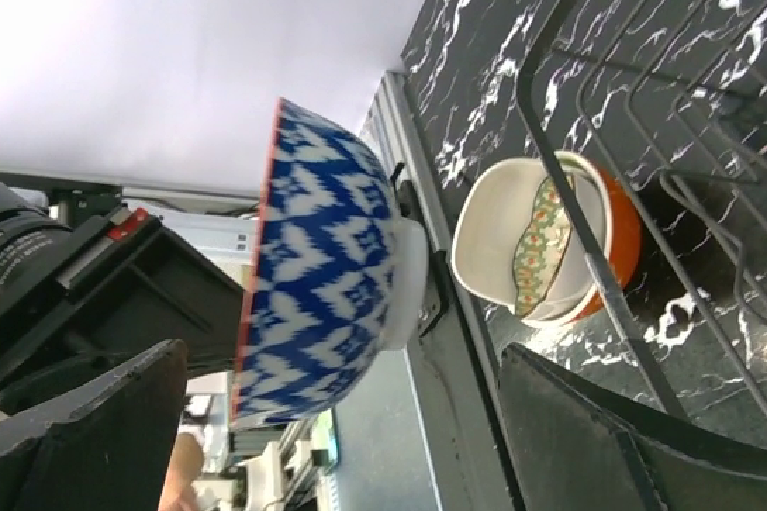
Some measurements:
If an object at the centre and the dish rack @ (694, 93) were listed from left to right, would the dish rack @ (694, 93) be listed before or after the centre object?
after
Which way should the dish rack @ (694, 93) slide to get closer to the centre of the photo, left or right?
left
